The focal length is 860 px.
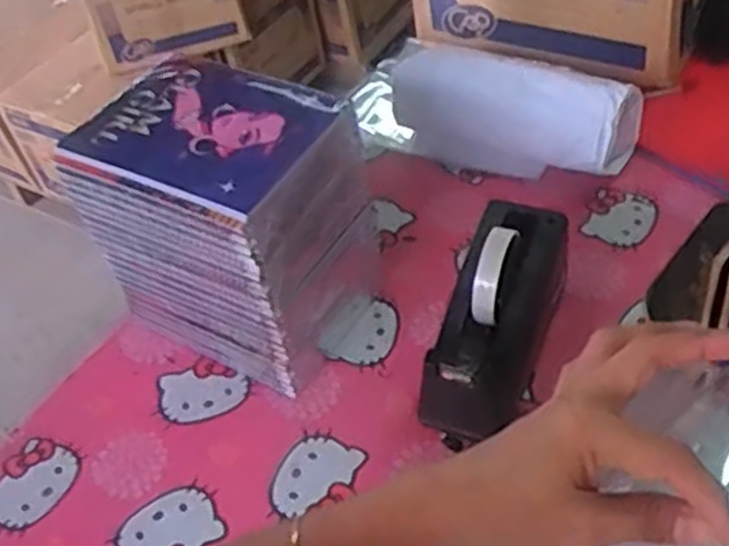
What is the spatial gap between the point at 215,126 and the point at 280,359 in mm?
205

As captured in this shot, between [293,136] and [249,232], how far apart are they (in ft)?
0.307

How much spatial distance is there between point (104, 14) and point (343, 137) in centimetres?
163.5

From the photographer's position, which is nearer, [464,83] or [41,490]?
[41,490]

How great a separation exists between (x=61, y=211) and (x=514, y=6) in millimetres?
1865

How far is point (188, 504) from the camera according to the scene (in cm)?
74.0

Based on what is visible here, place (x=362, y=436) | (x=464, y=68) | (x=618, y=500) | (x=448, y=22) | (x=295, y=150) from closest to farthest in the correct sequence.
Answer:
(x=618, y=500)
(x=295, y=150)
(x=362, y=436)
(x=464, y=68)
(x=448, y=22)

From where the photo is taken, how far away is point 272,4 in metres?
2.586

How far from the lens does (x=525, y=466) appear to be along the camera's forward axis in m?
0.377

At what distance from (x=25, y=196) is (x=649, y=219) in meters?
2.188

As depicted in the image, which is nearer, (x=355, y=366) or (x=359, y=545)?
(x=359, y=545)

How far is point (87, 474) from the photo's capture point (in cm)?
76.8

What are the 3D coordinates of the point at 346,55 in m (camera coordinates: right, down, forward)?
(-0.057, -0.683, 2.692)

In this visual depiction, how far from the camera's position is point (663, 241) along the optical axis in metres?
0.863

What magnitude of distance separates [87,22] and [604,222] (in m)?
1.796

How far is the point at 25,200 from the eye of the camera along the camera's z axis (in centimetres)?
265.0

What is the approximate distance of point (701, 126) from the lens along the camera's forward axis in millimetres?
978

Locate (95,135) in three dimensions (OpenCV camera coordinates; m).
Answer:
(-0.223, -0.115, 0.731)

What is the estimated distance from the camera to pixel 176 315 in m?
0.831

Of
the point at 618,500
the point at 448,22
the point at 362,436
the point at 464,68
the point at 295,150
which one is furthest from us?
the point at 448,22

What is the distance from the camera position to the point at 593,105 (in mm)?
862

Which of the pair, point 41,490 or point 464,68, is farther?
point 464,68

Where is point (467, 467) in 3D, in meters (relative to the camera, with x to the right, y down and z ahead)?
(0.047, 0.089, 0.393)
